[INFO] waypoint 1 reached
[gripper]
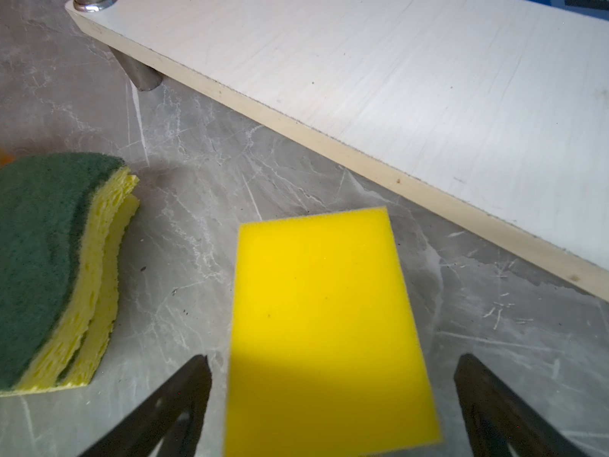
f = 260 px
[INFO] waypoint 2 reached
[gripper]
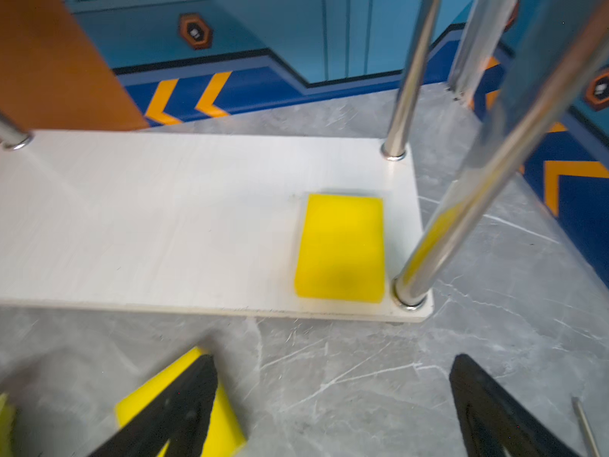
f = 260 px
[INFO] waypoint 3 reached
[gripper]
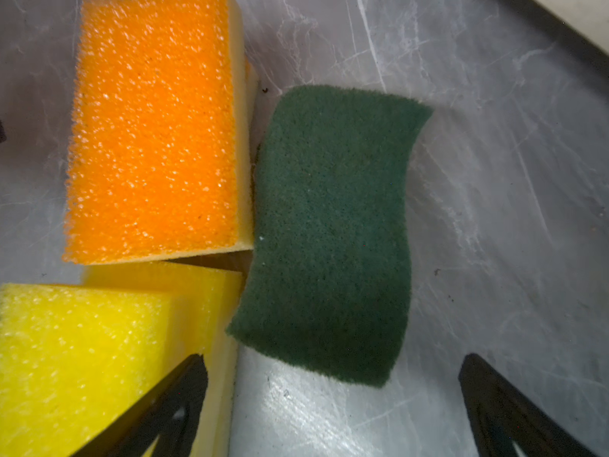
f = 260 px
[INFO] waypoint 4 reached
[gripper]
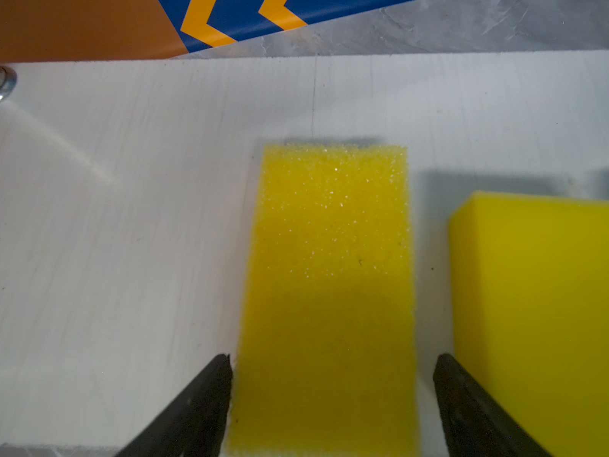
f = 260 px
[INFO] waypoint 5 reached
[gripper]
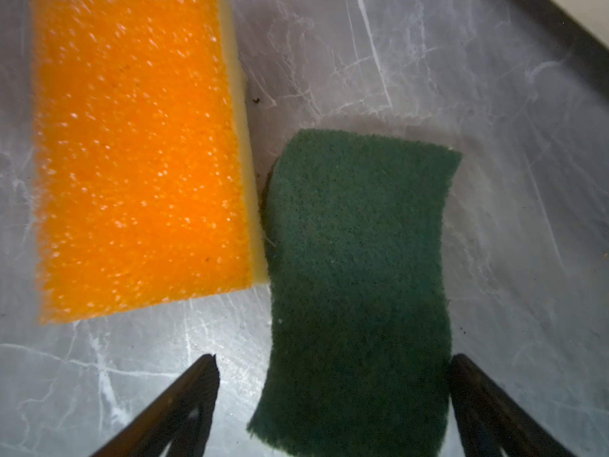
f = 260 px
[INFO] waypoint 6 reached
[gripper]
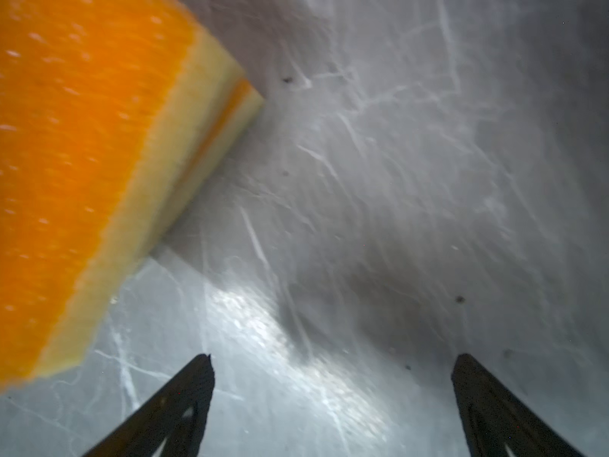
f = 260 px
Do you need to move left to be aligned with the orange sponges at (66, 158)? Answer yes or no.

Yes.

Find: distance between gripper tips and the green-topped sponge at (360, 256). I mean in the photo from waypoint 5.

Measured at the fingertips, my distance to the green-topped sponge at (360, 256) is 4.0 cm.

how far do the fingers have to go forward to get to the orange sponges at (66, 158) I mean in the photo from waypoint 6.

Only counting the approach direction, the orange sponges at (66, 158) is forward of the fingertip plane by 1.0 cm.

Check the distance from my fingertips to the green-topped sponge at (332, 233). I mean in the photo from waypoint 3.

The straight-line distance between the gripper tips and the green-topped sponge at (332, 233) is 4.7 cm.

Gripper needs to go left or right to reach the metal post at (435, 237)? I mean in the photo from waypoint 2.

With respect to the fingers, the metal post at (435, 237) is located on the right.

